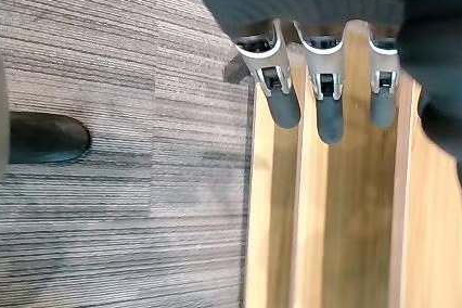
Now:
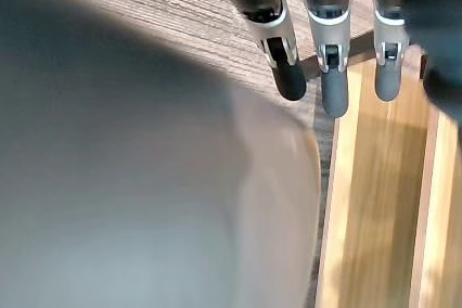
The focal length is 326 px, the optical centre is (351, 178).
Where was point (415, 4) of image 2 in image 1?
on the gripper
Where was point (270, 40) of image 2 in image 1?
on the gripper
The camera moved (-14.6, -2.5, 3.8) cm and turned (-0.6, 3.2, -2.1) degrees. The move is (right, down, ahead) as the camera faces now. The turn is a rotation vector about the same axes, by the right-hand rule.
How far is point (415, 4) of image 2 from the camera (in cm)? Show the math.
In image 1: it moves with the camera, so can't triangulate
Depth ≈ 4.2 cm
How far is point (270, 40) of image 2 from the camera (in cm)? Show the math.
In image 1: it moves with the camera, so can't triangulate
Depth ≈ 10.1 cm
